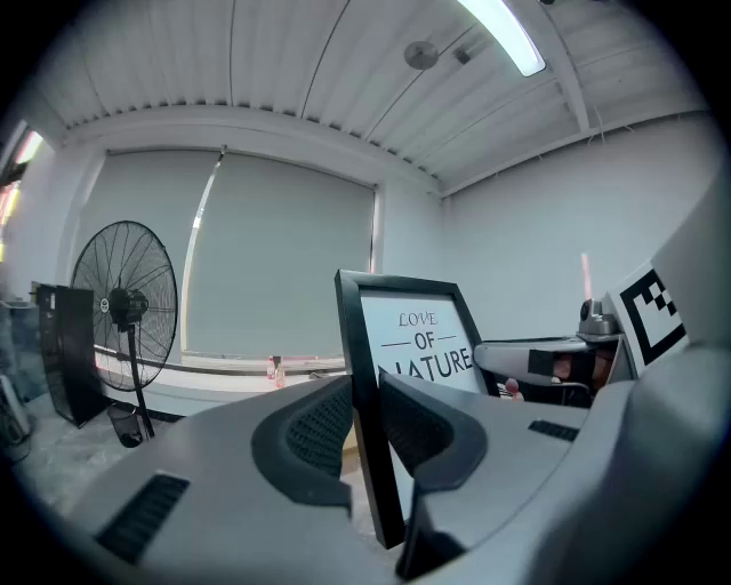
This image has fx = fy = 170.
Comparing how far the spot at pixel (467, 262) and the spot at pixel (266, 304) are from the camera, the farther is the spot at pixel (467, 262).
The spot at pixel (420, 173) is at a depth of 225 cm.
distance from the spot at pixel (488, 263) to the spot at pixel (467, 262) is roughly 31 cm
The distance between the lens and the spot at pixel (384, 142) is 183 cm.
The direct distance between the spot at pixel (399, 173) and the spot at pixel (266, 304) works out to 233 cm.
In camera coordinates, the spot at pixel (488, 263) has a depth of 205 cm.
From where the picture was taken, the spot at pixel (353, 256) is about 208 cm away.
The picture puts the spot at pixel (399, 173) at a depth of 207 cm.
